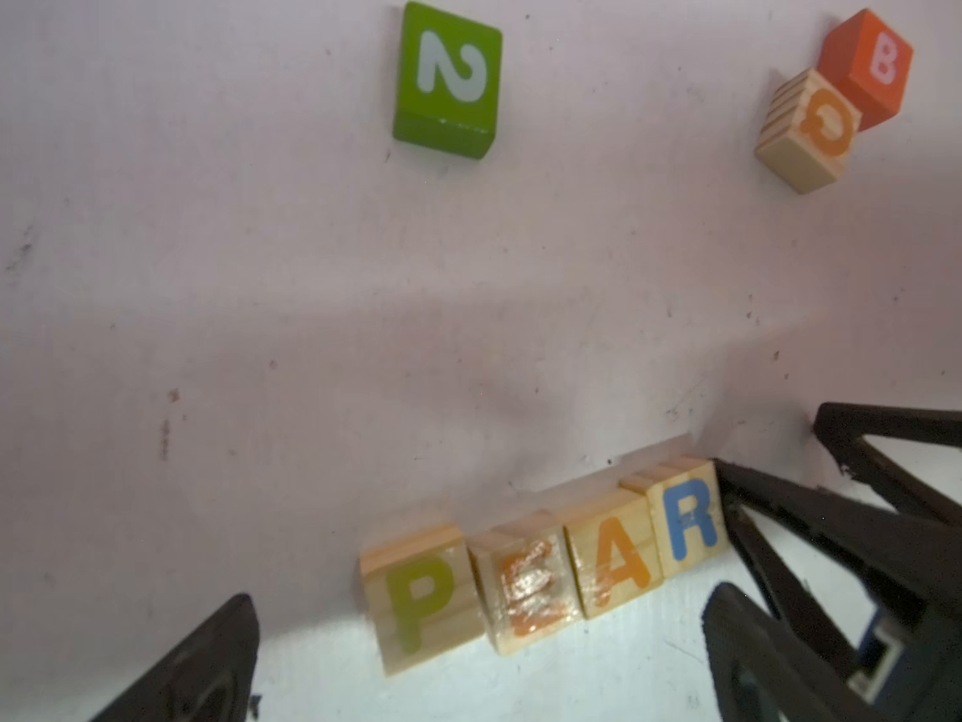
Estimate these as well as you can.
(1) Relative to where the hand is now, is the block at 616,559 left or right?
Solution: right
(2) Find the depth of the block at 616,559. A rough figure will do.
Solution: approx. 14 centimetres
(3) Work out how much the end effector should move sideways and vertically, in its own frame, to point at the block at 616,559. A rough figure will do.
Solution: right by 5 centimetres and down by 2 centimetres
